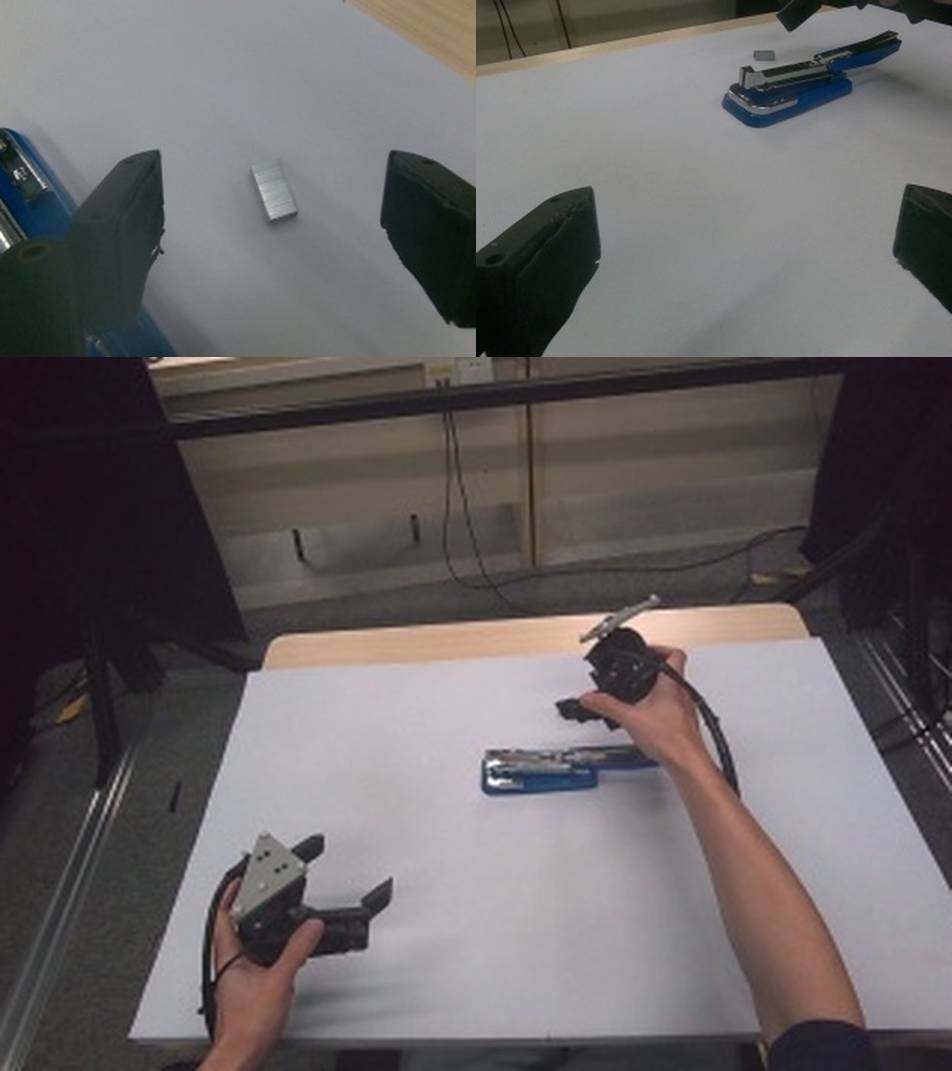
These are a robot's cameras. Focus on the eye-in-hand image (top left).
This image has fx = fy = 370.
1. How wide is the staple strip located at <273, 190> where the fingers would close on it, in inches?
0.5
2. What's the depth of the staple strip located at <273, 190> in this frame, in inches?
5.9
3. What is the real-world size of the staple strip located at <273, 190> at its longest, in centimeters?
2.4
